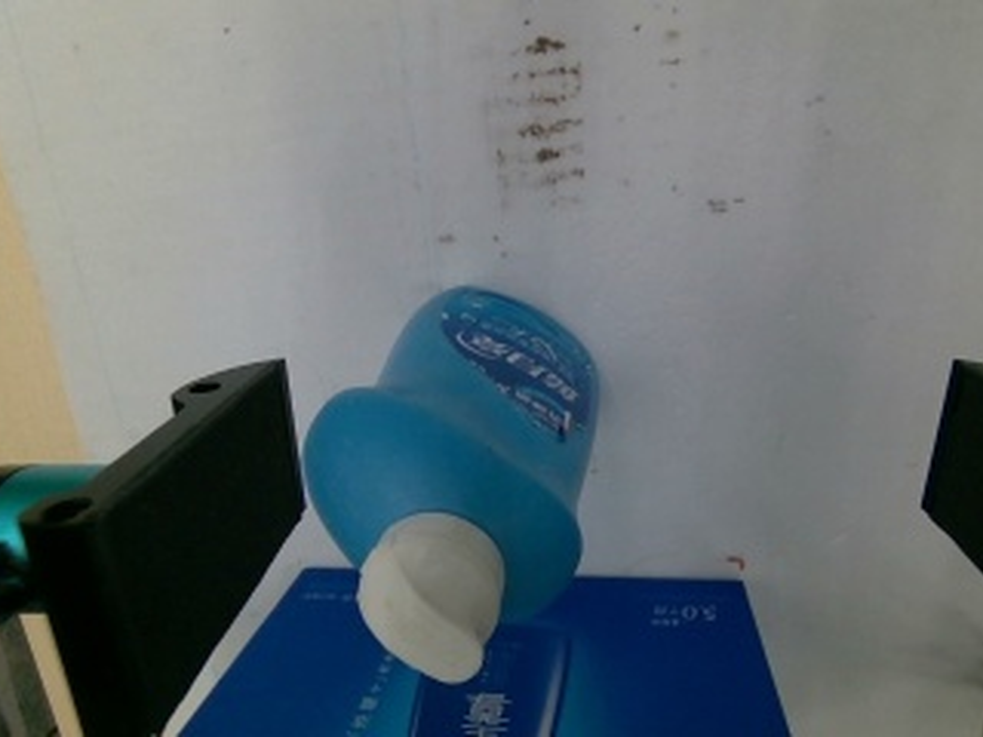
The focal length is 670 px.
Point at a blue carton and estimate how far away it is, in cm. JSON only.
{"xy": [637, 661], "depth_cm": 30.3}
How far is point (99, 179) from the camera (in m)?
0.316
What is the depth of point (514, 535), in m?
0.169
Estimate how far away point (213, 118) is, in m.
0.303
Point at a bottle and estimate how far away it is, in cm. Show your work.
Pixel: (446, 452)
Endpoints: (376, 388), (567, 580)
Apparent span = sqrt((567 - 376)^2 + (580 - 388)^2) = 271 px
True span: about 7.3 cm
Distance = focal length * true span / apparent span = 670 * 7.3 / 271 = 18.0 cm
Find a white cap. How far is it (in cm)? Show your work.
Pixel: (431, 566)
Endpoints: (405, 657), (459, 517)
Apparent span = sqrt((459 - 405)^2 + (657 - 517)^2) = 150 px
True span: about 3.2 cm
Distance = focal length * true span / apparent span = 670 * 3.2 / 150 = 14.3 cm
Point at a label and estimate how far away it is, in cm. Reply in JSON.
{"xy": [526, 357], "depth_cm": 25.3}
